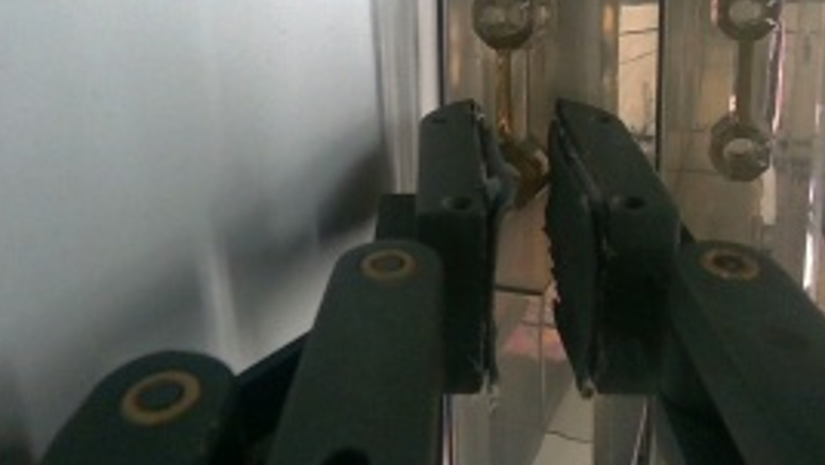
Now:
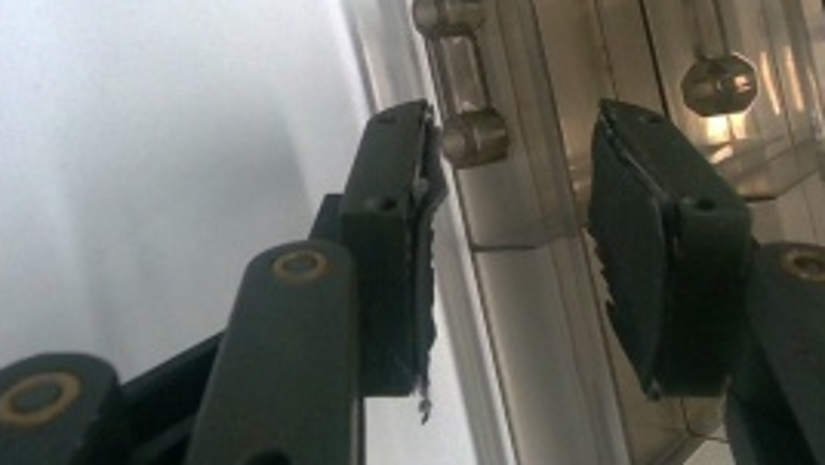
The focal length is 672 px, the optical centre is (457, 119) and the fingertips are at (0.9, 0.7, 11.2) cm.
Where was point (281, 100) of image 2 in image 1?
[302, 94]
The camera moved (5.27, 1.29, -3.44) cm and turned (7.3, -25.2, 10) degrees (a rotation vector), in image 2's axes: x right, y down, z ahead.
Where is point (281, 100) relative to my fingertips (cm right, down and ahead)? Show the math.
Same point in image 1: (302, 94)
Lens distortion: small
Without the rotation = (302, 94) rotated by (-7.3, 25.2, -10) degrees = (607, 182)
Shift in x = 607 − 281 = 326 px
Pixels from centre = 607 − 457 = 150 px
Depth = (focal length × move right − pixels from centre × move ahead) ÷ shift = (672 × 5.27 − 150 × (-3.44)) ÷ 326 = (3541.44 − (-516)) ÷ 326 = 4057.44 ÷ 326 = 12.4 cm
Right of the camera = (x − centre x) × depth ÷ focal length = (281 − 457) × 12.4 ÷ 672 = -3.2 cm
Down from the camera = (y − centre y) × depth ÷ focal length = (100 − 119) × 12.4 ÷ 672 = -0.4 cm
From the fingertips = (right, down, depth) − fingertips = (-3.2, -0.4, 12.4) − (0.9, 0.7, 11.2) = (-4.1, -1.1, 1.2) cm
Between the fingers? no
